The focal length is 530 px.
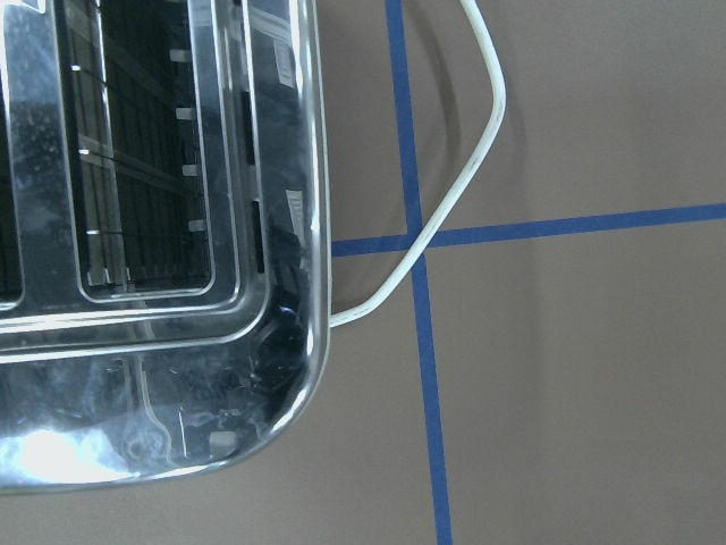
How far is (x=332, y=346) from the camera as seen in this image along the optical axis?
337mm

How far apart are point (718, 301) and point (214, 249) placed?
1.117ft

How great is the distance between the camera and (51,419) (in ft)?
0.493

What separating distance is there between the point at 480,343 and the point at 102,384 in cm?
24.3

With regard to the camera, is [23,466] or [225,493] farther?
[225,493]

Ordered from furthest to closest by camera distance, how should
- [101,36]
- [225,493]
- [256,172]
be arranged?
[225,493] → [101,36] → [256,172]

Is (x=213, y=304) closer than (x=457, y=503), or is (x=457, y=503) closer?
(x=213, y=304)

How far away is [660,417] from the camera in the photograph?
349 millimetres

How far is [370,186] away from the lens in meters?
0.333

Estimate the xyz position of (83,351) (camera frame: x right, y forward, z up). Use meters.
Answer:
(-0.079, 0.150, -0.022)

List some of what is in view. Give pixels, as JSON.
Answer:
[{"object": "white cable", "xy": [469, 173]}]

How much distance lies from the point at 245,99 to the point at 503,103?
204 mm

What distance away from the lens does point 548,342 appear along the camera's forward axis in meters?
0.343

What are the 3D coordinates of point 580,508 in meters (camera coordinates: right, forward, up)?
(0.144, 0.349, -0.155)

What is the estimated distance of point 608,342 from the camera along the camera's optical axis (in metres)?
0.345

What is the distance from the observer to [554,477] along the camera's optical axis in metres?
0.347

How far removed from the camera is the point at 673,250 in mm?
344

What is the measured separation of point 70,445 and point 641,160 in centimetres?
34.8
